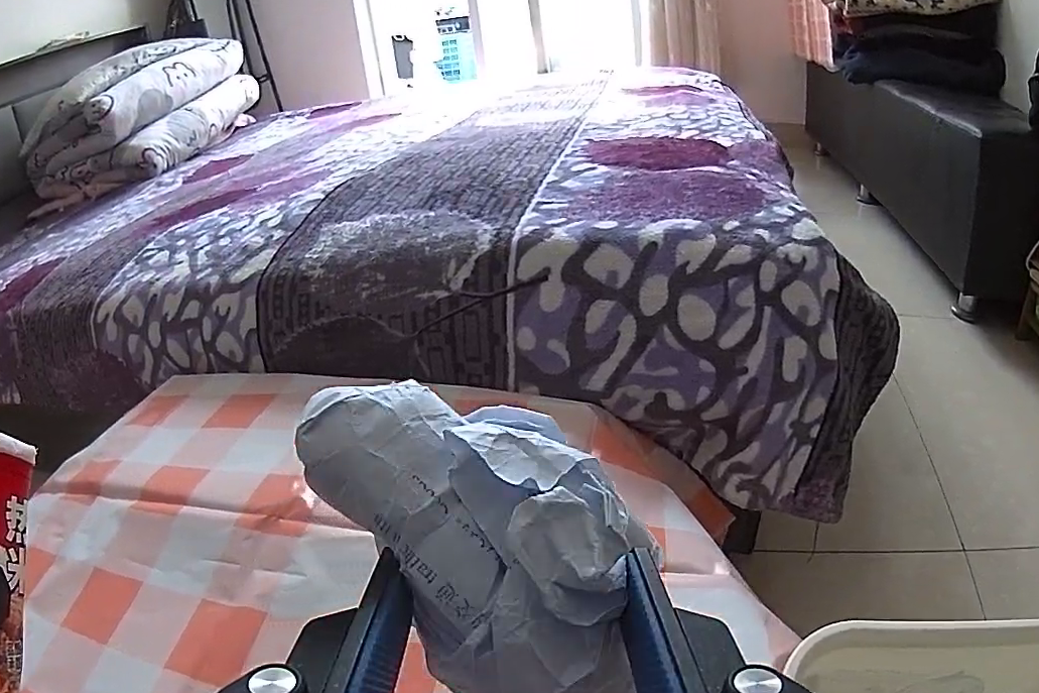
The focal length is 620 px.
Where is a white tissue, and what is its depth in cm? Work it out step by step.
Pixel: (510, 531)
Edges: (414, 593), (603, 471)
Size in pixels = √((603 - 414)² + (593 - 471)²) = 225 px
Actual size ≈ 4.1 cm
Depth = focal length · actual size / size in pixels = 620 · 4.1 / 225 = 11.3 cm
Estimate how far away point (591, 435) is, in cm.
44.9
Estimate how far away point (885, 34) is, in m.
1.176
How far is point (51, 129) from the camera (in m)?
1.233
